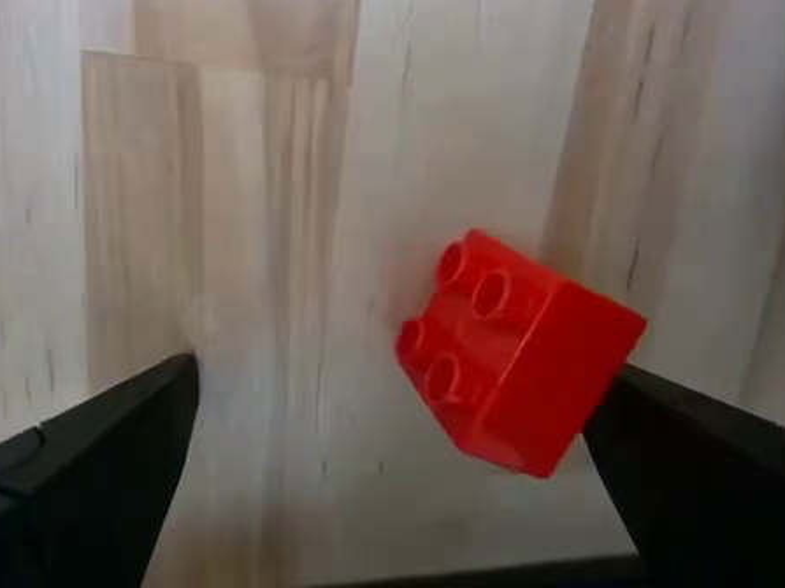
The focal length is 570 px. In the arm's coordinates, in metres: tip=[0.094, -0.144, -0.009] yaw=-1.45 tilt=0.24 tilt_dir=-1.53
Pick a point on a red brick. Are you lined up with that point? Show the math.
Red brick: at (517, 374)
Going straight down, the gripper lands at: (389, 377)
Offset right in the image ≈ 0.009 m
Offset up in the image ≈ 0.016 m
Image right, in the arm's axes = (cos(yaw), sin(yaw)) = (cos(-1.45), sin(-1.45)) = (0.121, -0.993)
Image up, in the arm's axes = (-sin(yaw), cos(yaw)) = (0.993, 0.121)
Move = offset right × image right + offset up × image up = 0.009 × (0.121, -0.993) + 0.016 × (0.993, 0.121) = (0.017, -0.007) m
Goal = tip + move = (0.094, -0.144) + (0.017, -0.007) = (0.111, -0.151) m
Length of the move = √(0.017² + (-0.007)²) = 0.018 m
Lined up (within 0.02 m)? 0.018 < 0.02, so yes
